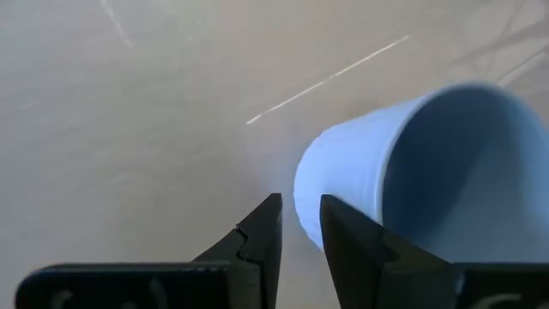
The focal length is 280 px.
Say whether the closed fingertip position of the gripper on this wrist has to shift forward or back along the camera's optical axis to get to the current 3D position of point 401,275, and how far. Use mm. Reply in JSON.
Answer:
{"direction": "back", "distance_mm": 61}

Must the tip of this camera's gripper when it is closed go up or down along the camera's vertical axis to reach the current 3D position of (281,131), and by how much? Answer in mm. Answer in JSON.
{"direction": "up", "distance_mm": 37}

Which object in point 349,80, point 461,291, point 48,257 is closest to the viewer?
point 461,291

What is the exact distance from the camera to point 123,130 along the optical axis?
0.540ft

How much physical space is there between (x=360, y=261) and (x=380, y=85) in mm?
180

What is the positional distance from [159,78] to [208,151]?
2.14 inches

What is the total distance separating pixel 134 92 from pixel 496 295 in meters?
0.185

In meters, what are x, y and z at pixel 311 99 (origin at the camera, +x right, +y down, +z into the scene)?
(0.025, -0.042, 0.198)

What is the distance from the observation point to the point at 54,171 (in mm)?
154

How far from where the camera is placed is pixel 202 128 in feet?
0.579

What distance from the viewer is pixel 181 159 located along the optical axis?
0.171 m

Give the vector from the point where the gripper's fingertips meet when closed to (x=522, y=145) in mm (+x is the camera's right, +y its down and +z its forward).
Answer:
(92, -24, 4)

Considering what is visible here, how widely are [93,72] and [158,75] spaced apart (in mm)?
36

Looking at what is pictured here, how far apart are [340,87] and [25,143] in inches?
7.84

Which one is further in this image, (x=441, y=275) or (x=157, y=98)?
(x=157, y=98)

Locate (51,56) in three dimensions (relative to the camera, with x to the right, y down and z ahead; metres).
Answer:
(-0.131, -0.059, 0.159)

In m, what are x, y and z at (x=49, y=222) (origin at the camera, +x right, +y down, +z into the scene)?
(-0.125, 0.036, 0.151)

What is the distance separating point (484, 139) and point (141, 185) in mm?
180

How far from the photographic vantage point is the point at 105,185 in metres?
0.159

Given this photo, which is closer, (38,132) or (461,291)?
(461,291)

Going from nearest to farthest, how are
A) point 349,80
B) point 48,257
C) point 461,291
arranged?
point 461,291 < point 48,257 < point 349,80

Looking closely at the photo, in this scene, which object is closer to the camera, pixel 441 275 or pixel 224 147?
pixel 441 275

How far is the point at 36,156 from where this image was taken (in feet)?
0.500

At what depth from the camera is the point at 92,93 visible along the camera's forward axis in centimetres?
16.2

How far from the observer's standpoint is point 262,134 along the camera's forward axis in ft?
0.610

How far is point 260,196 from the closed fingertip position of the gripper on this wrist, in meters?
0.075

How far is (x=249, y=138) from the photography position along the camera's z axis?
0.183 metres
